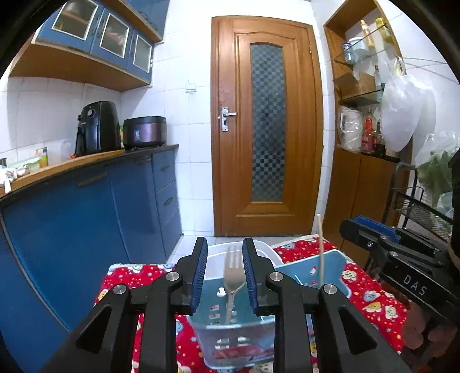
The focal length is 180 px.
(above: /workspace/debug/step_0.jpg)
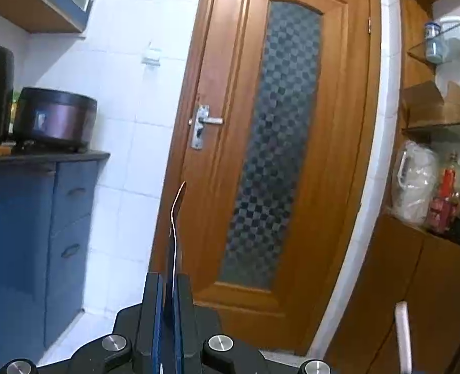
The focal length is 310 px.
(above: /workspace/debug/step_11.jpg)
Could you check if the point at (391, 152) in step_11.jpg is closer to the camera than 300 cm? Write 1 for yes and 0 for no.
1
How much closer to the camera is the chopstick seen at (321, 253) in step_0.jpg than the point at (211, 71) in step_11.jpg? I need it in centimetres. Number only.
102.2
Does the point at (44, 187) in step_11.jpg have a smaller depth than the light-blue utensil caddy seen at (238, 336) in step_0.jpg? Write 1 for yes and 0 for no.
0
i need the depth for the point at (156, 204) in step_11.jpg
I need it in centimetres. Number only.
128.0
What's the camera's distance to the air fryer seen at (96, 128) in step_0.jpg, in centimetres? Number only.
63.8
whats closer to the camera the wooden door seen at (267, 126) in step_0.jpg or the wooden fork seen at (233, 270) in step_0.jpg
wooden fork
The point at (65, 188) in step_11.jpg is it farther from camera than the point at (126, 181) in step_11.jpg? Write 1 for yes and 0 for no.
0
